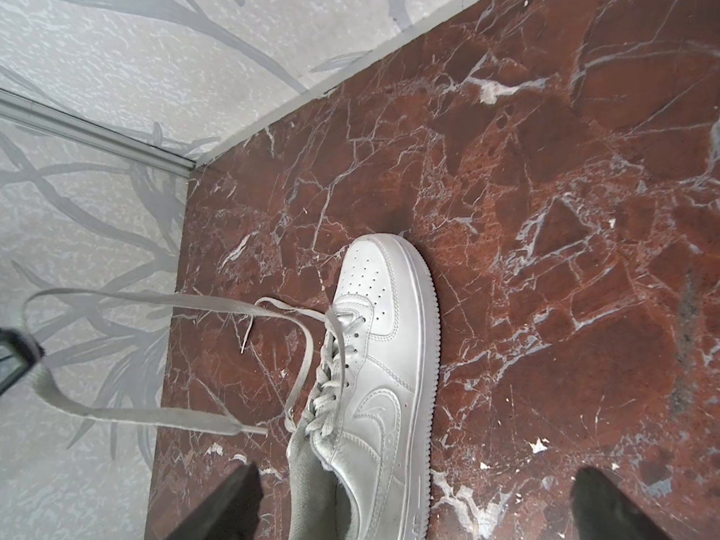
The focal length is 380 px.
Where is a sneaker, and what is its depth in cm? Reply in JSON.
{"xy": [382, 382], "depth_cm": 31.4}
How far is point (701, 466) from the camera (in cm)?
22.8
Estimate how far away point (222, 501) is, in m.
0.080
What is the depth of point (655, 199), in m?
0.265
